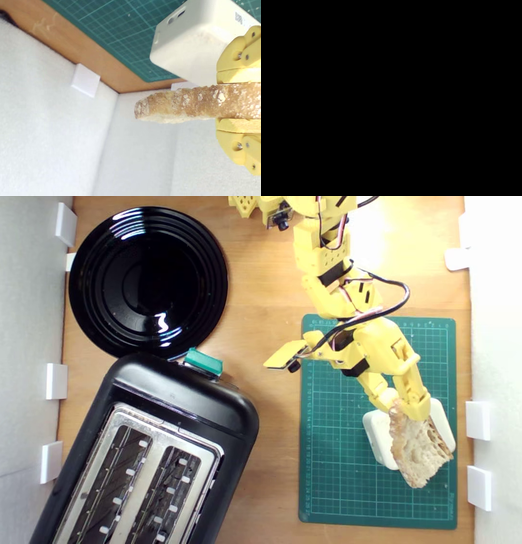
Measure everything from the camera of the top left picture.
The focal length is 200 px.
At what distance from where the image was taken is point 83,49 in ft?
1.538

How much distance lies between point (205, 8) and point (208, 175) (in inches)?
11.92

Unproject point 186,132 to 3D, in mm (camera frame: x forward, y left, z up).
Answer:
(468, -124, -77)

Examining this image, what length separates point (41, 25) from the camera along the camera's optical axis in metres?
0.414

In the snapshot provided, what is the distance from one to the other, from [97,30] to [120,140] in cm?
31.8

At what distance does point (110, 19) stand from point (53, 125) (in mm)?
287

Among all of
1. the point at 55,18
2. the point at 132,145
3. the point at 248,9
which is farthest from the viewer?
the point at 132,145

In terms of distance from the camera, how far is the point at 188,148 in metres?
0.450

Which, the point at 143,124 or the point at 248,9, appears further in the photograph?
the point at 143,124

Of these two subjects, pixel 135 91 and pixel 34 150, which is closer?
pixel 34 150

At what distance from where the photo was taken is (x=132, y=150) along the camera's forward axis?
54.0cm

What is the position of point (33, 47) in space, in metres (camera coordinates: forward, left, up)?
(0.453, 0.225, 0.117)

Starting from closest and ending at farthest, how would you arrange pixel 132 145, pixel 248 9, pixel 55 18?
pixel 248 9 → pixel 55 18 → pixel 132 145

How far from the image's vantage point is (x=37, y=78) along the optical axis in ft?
1.496

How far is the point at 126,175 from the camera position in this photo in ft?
1.708

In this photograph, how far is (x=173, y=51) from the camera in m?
0.298

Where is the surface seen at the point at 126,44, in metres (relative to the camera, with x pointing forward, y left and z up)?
(0.414, 0.009, 0.109)

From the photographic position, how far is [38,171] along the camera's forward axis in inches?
17.64

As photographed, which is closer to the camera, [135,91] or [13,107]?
[13,107]

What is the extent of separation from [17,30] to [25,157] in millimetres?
283

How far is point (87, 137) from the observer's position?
55.7 cm

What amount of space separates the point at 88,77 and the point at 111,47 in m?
0.152

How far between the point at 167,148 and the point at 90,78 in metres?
0.275
